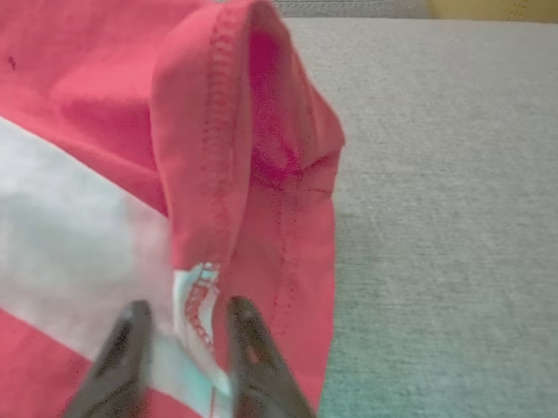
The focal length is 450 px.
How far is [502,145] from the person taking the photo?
0.204 meters

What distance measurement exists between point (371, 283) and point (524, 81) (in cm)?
16.6

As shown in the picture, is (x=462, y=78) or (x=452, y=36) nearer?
(x=462, y=78)

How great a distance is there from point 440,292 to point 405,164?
61 millimetres

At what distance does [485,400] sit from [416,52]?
204mm

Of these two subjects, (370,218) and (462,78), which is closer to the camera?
(370,218)

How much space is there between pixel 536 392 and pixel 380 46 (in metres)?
0.206

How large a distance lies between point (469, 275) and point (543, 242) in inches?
1.28

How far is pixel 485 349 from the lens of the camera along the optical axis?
0.422 feet

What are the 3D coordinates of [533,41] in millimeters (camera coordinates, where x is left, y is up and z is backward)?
(-143, 94, -303)

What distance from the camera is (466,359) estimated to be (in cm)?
12.6

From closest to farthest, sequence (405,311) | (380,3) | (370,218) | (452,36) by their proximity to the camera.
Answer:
(405,311) → (370,218) → (452,36) → (380,3)

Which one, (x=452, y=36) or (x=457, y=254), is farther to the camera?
(x=452, y=36)

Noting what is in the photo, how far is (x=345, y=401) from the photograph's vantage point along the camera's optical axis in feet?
0.364

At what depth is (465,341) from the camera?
130 mm

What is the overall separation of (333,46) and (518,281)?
0.559ft

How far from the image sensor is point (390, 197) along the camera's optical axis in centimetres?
17.0

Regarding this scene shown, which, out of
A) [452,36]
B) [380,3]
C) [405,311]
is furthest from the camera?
[380,3]

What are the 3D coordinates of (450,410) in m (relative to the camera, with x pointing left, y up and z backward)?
(-0.042, -0.050, -0.114)

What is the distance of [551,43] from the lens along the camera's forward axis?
0.303 meters

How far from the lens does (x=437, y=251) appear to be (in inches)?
6.04

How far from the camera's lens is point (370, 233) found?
0.155 meters

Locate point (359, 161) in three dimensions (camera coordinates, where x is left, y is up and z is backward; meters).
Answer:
(-0.029, 0.017, -0.184)
